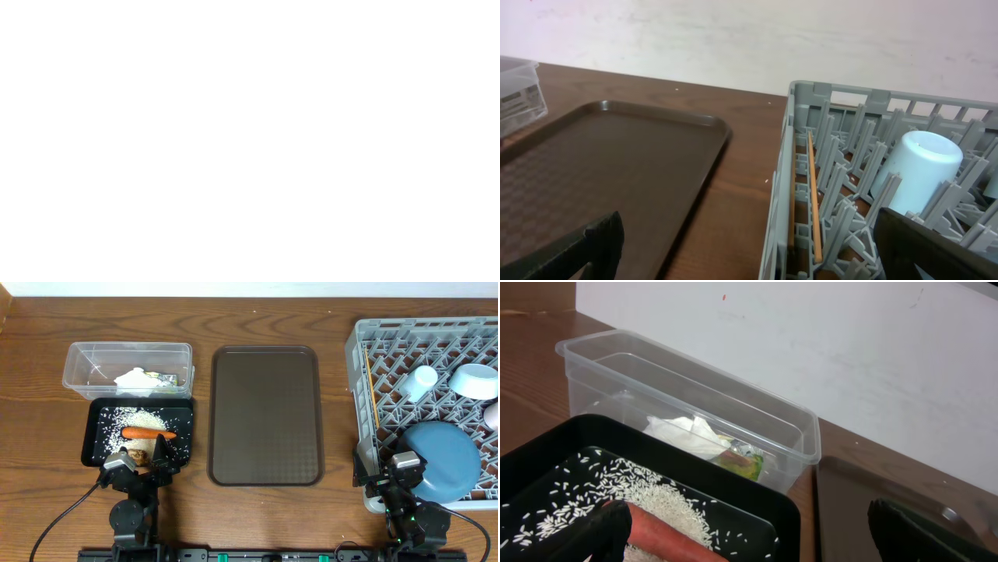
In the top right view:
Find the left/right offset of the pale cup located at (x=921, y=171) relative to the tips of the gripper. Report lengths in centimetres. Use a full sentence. Taken left-right from the claw, the pale cup located at (x=921, y=171) is located 17.7 centimetres right.
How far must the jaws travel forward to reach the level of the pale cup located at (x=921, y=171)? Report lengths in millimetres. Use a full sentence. In the pointing direction, the distance still to close between the jaws and the pale cup located at (x=921, y=171) is 147 millimetres.
